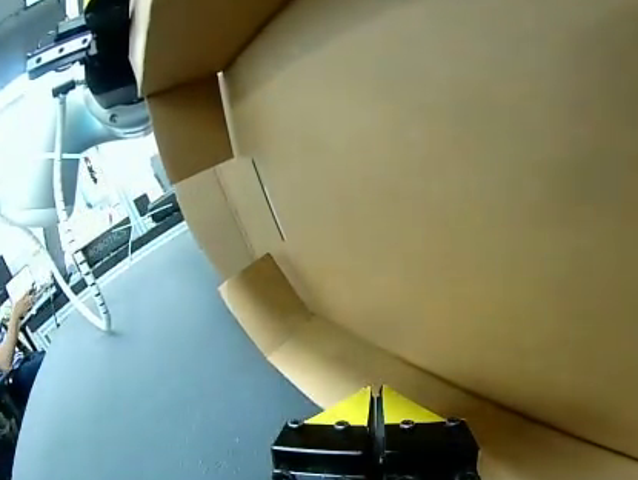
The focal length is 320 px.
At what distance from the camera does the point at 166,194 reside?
1226 mm

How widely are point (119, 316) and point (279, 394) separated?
0.286 m

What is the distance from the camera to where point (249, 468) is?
0.098 meters

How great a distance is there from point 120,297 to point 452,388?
16.98 inches

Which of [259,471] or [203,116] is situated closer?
[259,471]

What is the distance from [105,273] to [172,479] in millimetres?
1197

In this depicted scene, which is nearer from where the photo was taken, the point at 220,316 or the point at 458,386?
the point at 458,386

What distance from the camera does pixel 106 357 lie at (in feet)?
0.769

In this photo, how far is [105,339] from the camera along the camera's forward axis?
0.274m

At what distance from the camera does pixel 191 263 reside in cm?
37.4

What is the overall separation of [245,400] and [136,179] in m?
3.022

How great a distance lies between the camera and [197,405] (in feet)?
0.462

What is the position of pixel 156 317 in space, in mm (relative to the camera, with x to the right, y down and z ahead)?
(-153, 65, 267)

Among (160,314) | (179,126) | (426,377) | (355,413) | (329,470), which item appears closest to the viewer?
(329,470)

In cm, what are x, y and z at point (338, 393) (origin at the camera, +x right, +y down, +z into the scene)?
(0.6, 6.0, 11.8)

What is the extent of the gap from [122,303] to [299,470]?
1.261ft

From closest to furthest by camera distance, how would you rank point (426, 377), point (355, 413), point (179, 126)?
point (355, 413) < point (426, 377) < point (179, 126)

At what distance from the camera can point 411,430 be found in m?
0.071

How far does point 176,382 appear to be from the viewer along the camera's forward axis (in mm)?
166

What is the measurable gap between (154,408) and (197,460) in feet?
0.195

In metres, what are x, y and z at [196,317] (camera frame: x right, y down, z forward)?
(-0.096, 0.056, 0.232)

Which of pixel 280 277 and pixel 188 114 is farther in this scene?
pixel 280 277

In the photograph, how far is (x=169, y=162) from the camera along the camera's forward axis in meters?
0.141
